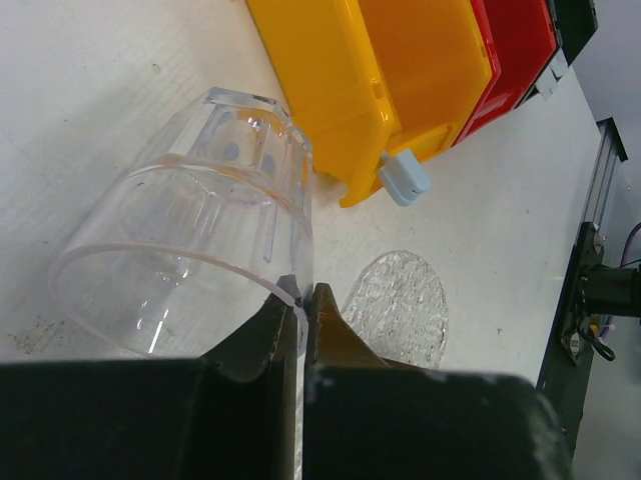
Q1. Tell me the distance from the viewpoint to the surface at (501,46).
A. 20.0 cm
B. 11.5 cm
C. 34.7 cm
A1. C

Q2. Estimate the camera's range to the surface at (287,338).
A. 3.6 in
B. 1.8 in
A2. A

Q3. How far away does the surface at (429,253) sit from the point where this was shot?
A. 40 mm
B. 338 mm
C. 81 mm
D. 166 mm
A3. B

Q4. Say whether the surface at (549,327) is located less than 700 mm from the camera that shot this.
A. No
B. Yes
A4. B

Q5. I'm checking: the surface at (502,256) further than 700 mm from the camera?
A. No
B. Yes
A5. A

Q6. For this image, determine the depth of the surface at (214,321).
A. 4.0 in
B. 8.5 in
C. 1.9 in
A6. B

